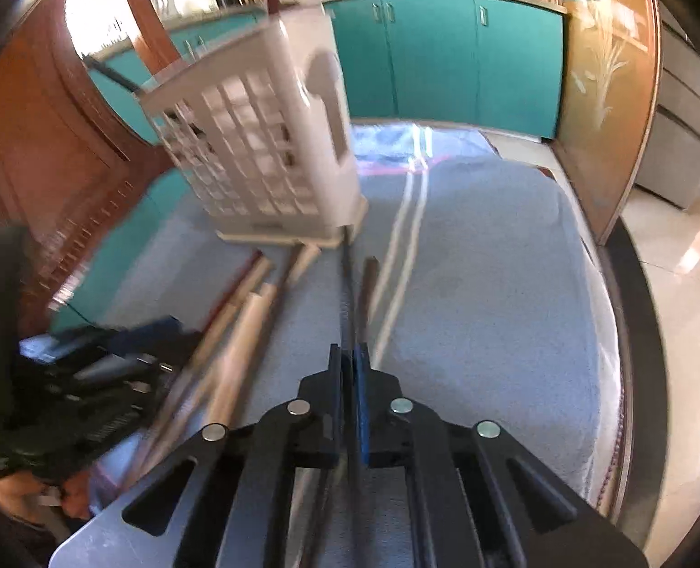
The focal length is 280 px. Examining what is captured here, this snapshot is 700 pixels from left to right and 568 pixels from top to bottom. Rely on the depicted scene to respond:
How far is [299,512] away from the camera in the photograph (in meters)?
0.10

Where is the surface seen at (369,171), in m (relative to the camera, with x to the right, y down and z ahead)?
(0.019, -0.105, 0.248)

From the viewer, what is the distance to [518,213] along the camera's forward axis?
17.0 centimetres

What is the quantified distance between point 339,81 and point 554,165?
1.31 metres

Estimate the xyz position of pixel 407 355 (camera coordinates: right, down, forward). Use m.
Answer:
(0.030, 0.037, 0.140)

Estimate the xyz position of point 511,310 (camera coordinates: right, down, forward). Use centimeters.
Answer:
(9.1, 1.5, 13.9)

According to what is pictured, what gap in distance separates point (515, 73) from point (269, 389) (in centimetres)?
148.1

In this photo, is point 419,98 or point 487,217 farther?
point 419,98

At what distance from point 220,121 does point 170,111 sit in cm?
4.7

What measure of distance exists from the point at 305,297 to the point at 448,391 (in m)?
0.10

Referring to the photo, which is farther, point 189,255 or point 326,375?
point 189,255

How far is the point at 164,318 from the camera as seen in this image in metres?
0.17

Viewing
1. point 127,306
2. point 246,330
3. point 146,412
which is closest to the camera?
point 146,412

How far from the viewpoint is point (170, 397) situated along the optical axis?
14.5 centimetres

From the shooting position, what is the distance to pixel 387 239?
195 millimetres

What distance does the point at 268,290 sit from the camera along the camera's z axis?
0.578ft

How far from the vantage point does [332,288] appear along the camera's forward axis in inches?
7.01

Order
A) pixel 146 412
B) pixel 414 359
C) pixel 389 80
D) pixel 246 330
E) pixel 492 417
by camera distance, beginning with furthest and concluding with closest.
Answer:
pixel 389 80, pixel 246 330, pixel 414 359, pixel 492 417, pixel 146 412

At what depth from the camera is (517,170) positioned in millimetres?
180

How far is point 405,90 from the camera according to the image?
3.717ft

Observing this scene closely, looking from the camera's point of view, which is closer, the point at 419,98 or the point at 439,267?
the point at 439,267

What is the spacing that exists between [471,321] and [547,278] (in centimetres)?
6.2

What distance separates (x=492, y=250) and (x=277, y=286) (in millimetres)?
142
